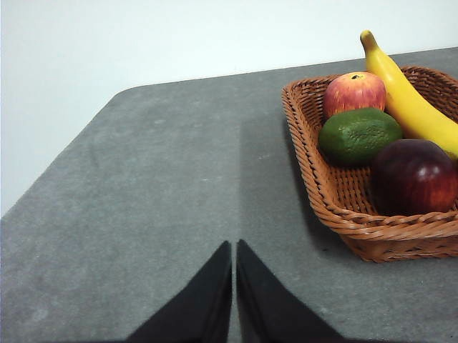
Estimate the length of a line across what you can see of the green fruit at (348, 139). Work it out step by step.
Actual span ≈ 7.2 cm
Opposite edges: (326, 158), (384, 112)
Span in pixels = √((384 - 326)² + (158 - 112)²) = 74 px
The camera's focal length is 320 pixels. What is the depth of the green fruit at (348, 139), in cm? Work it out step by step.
Distance = focal length · actual span / span in pixels = 320 · 7.2 / 74 = 31.1 cm
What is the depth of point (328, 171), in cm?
33.1
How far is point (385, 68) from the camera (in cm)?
37.9
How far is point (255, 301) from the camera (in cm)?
8.1
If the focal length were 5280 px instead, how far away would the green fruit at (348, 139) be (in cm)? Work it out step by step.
Distance = focal length · actual span / span in pixels = 5280 · 7.2 / 74 = 513.7 cm
